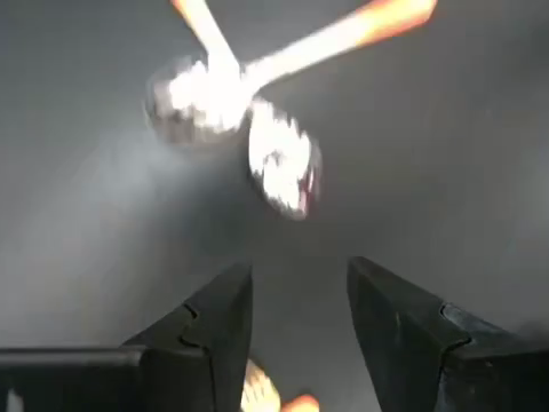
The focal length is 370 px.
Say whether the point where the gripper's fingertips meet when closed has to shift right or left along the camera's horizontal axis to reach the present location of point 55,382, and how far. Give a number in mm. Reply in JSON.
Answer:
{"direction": "left", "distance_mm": 29}

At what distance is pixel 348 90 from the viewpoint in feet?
0.809

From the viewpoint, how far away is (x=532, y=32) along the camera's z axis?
0.874 feet

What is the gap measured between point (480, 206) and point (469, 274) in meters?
0.050

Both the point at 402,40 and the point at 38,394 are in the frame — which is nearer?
the point at 38,394

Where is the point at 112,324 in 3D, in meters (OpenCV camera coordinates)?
(-0.103, 0.076, 0.233)

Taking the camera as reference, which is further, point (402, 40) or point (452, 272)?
point (452, 272)

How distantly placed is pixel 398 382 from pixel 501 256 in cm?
24.8

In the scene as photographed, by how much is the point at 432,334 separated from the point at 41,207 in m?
0.231

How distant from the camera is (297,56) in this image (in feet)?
0.778

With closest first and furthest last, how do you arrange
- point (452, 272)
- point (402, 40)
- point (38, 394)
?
point (38, 394)
point (402, 40)
point (452, 272)

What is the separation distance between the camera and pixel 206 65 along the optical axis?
0.226 m

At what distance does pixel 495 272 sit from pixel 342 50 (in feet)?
0.645

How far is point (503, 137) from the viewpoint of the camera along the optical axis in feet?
0.883

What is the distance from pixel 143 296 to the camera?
9.25 inches

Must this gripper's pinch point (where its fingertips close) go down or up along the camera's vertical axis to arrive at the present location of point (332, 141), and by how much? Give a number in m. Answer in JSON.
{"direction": "up", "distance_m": 0.063}

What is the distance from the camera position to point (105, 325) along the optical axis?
9.15 inches

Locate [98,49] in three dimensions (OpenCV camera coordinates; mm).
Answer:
(-105, -93, 219)

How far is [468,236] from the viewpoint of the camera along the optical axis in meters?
0.271

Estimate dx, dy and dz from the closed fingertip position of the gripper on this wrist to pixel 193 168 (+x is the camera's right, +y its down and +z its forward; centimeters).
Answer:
(-5.9, -4.4, 12.5)

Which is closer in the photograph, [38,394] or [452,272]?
[38,394]

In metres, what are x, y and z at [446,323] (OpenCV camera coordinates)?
(0.031, 0.021, 0.066)

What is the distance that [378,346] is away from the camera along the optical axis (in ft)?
0.277

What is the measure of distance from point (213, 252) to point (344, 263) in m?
0.090

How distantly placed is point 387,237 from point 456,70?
4.95 inches

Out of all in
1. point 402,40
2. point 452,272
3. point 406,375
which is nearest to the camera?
point 406,375

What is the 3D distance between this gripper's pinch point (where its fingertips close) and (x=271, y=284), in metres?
0.143
